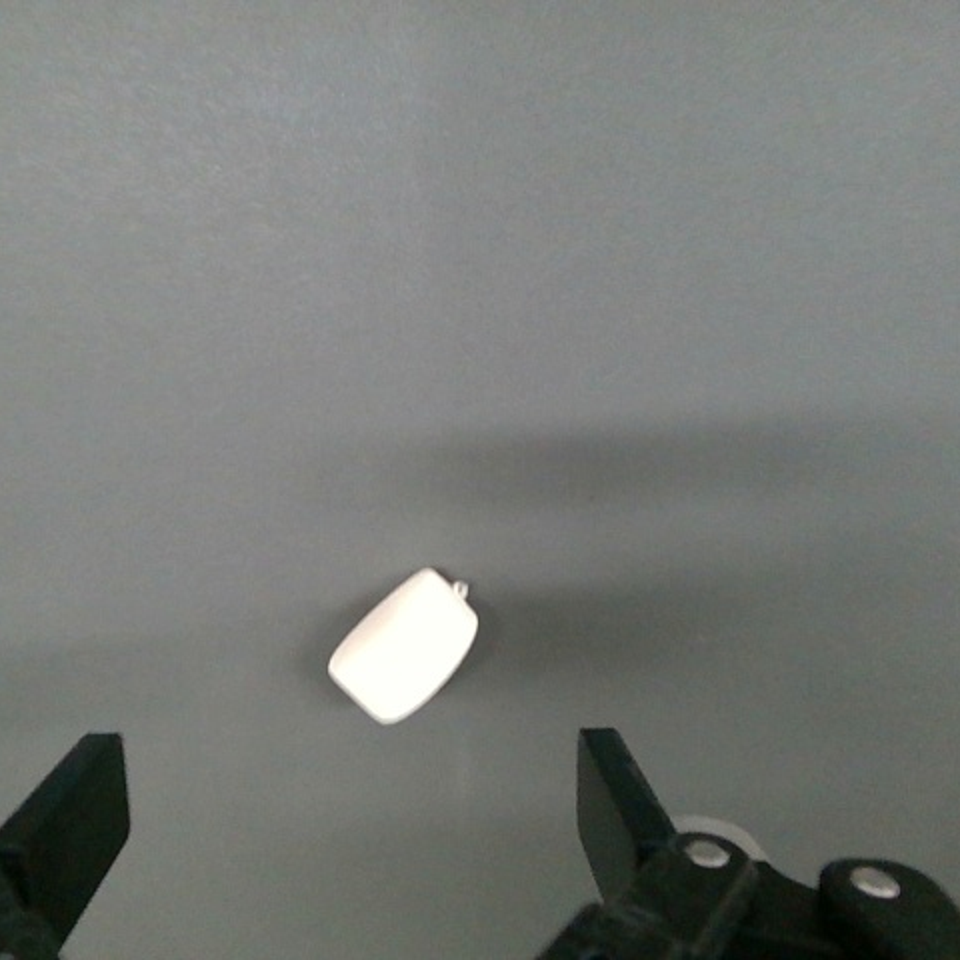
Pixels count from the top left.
- How far sideways must you move the gripper to be aligned with the bun @ (403, 645)? In mm, please.
- 10 mm to the right, approximately.
